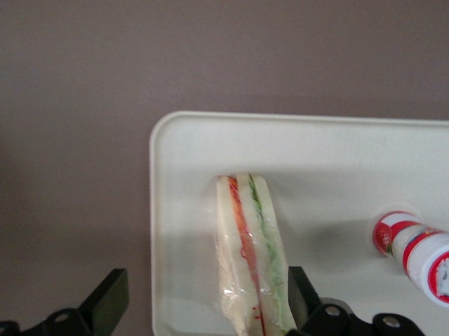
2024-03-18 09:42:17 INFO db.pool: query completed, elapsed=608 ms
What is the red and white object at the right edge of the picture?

A small bottle or container

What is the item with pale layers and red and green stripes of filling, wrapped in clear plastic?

It is a sandwich.

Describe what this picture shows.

A wrapped sandwich and a red and white container lie on a pale tray on a brownish surface, with black gripper fingers at the bottom edge.

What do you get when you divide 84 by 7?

12

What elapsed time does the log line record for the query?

608 ms

If the end effector should aim straight at the cream tray at (330, 150), what in-plane move is needed?

11.6 cm right / 5.5 cm up

